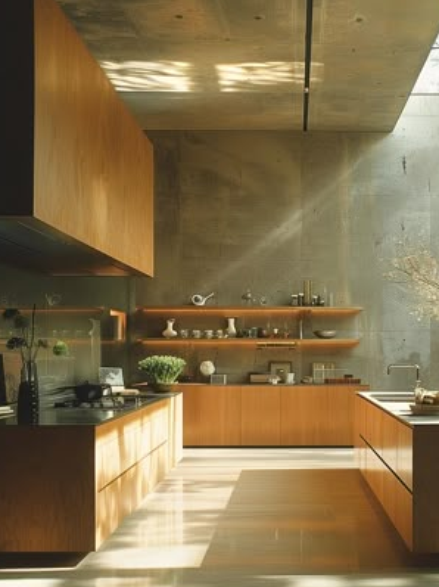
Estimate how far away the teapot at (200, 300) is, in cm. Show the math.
Endpoints: (190, 298), (213, 296)
Physical size ≈ 27.8 cm
Size in the image = √((213 - 190)² + (298 - 296)²) = 23 px
Focal length ≈ 970 px
Depth = focal length · physical size / size in the image = 970 · 27.8 / 23 = 1172.4 cm
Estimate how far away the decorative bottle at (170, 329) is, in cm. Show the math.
Endpoints: (169, 318), (169, 338)
Physical size ≈ 23.4 cm
Size in the image = 338 - 318 = 20 px
Depth = focal length · physical size / size in the image = 970 · 23.4 / 20 = 1134.9 cm
